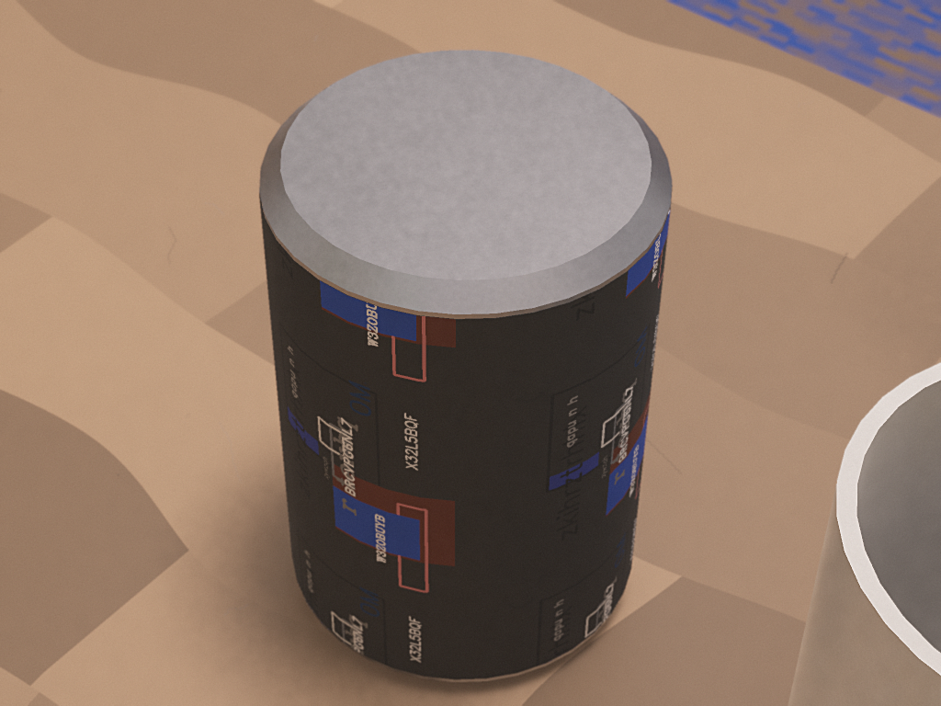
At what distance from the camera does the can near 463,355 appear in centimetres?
The depth of the can near 463,355 is 31.1 cm.
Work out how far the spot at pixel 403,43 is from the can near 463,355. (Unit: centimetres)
Measured in 3D, the distance from the spot at pixel 403,43 to the can near 463,355 is 25.2 cm.
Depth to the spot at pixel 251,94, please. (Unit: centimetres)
From where the picture was taken, the spot at pixel 251,94 is about 52.6 cm away.
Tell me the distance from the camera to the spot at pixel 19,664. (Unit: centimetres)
The distance between the camera and the spot at pixel 19,664 comes out to 38.3 cm.
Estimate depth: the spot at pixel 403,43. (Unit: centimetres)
Measured from the camera, the spot at pixel 403,43 is 54.5 cm away.
